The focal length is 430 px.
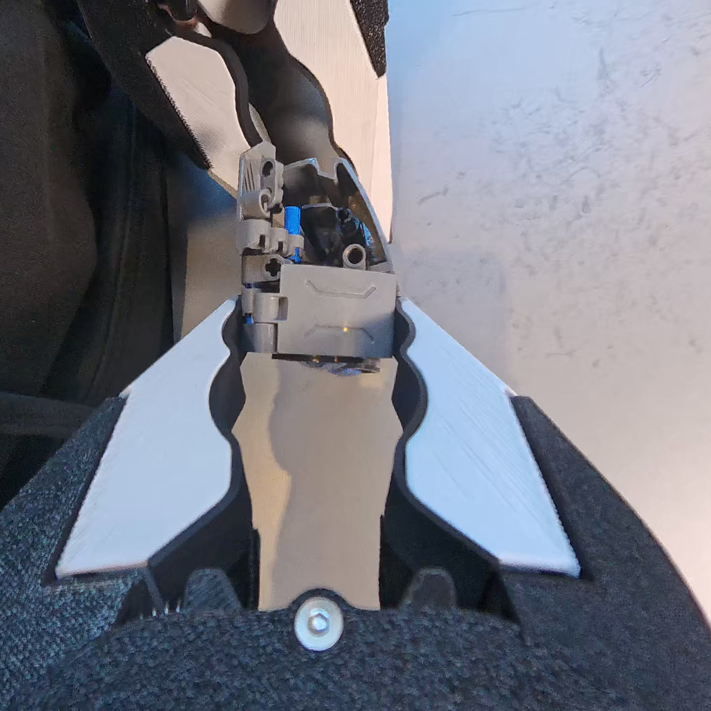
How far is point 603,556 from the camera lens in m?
0.067

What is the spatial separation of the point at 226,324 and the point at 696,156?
0.215m

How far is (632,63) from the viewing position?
0.203 meters

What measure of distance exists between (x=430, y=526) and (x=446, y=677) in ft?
0.074

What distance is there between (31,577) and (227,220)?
0.597 ft

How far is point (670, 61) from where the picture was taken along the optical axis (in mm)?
202

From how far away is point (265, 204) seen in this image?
12.1 centimetres

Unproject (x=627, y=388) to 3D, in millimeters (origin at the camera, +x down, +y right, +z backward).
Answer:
(13, 112, -191)

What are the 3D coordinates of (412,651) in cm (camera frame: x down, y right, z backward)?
(3.3, 0.6, -5.1)

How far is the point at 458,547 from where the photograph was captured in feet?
0.221

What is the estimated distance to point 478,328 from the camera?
19.7cm

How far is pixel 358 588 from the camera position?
18.9cm

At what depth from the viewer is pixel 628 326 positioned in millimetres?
193

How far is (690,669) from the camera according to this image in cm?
5.6

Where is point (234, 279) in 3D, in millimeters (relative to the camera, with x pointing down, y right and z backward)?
(-37, -60, -206)
